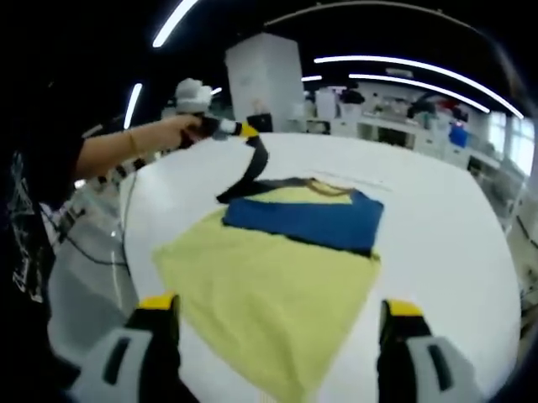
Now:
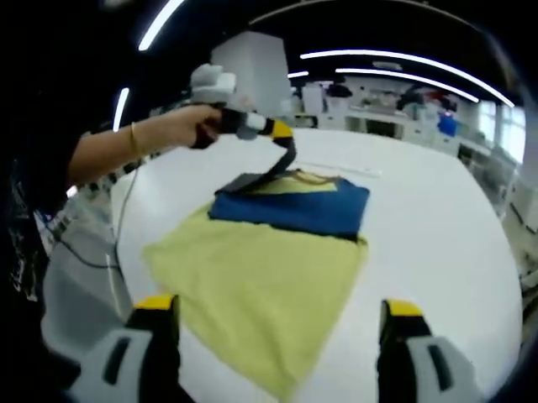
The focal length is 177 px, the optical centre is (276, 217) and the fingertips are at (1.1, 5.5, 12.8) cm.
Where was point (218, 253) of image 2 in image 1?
[230, 260]
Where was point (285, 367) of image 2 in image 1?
[296, 376]
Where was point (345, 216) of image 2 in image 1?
[360, 230]
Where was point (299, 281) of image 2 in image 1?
[313, 294]
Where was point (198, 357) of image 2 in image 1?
[206, 361]
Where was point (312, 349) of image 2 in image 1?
[323, 359]
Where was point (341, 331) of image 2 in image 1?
[352, 342]
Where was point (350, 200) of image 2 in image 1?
[364, 214]
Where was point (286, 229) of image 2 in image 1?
[301, 241]
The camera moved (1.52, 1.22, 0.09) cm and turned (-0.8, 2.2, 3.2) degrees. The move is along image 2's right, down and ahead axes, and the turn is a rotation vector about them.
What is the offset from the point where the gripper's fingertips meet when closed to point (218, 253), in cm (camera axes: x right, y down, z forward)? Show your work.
Same point in image 1: (230, 260)
Lens distortion: small
Without the rotation = (230, 260) rotated by (0.8, -2.2, -3.2) degrees = (225, 261)
Shift in y = 261 - 253 = 8 px, too small to triangulate
Depth ~ 27.6 cm
Right of the camera ~ -9.6 cm
Down from the camera ~ 5.9 cm
Offset = (right, down, depth) - fingertips = (-9.6, 5.9, 27.6) - (1.1, 5.5, 12.8) = (-10.7, 0.4, 14.8) cm
Between the fingers? no
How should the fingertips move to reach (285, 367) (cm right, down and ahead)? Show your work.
Same point in image 1: (296, 376)
Lens distortion: too large to triangulate
Depth ~ 12.7 cm
Right of the camera ~ 0.9 cm
Down from the camera ~ 14.7 cm
Offset = (right, down, depth) - fingertips = (0.9, 14.7, 12.7) - (1.1, 5.5, 12.8) = (-0.2, 9.2, -0.1) cm
Between the fingers? no
